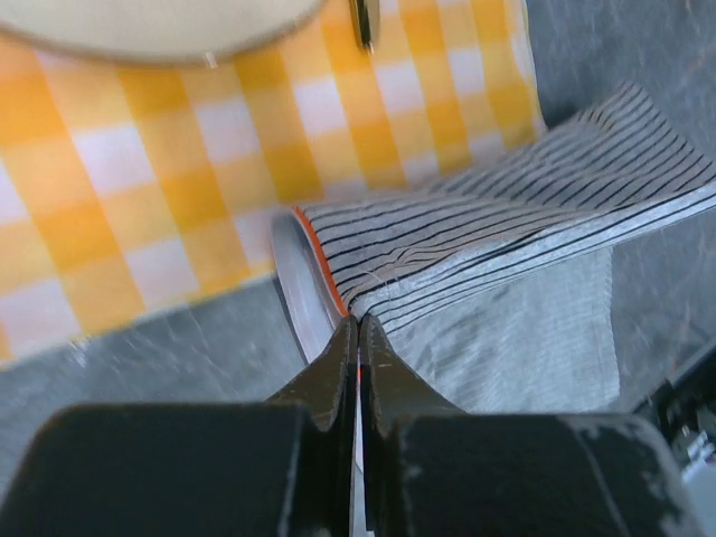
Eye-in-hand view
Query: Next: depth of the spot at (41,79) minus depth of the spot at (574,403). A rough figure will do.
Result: Roughly -19 cm.
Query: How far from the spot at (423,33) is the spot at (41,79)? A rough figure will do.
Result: Roughly 19 cm.
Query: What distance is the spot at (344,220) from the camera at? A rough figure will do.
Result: Roughly 19 cm.
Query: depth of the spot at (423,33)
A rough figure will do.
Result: Roughly 25 cm.
